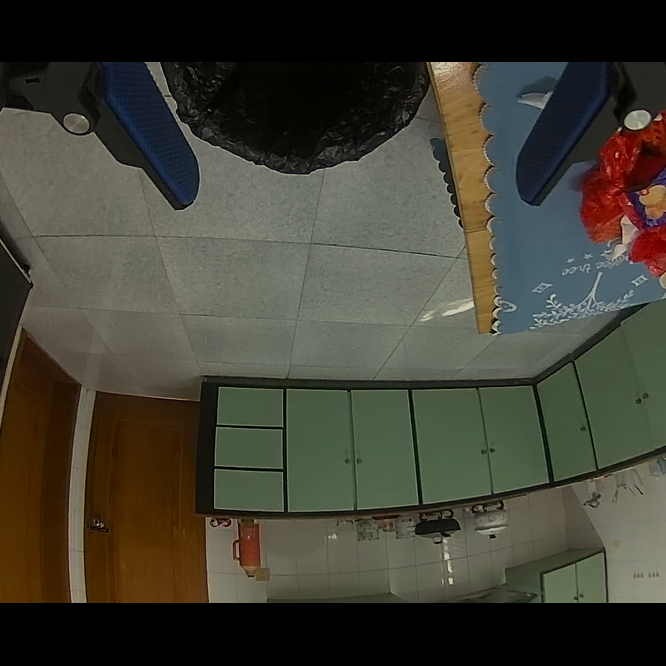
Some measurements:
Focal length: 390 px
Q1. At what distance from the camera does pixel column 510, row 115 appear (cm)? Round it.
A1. 26 centimeters

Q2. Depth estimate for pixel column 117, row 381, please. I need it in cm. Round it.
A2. 226 centimeters

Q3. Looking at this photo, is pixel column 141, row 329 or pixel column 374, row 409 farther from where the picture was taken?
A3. pixel column 374, row 409

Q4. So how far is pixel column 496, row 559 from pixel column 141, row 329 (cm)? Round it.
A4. 274 centimeters

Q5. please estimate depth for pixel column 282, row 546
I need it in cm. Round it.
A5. 224 centimeters

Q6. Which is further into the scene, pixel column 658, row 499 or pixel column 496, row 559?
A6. pixel column 496, row 559

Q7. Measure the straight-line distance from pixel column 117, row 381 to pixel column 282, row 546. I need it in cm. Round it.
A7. 149 centimeters

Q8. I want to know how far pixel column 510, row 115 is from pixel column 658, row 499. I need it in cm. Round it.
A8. 265 centimeters

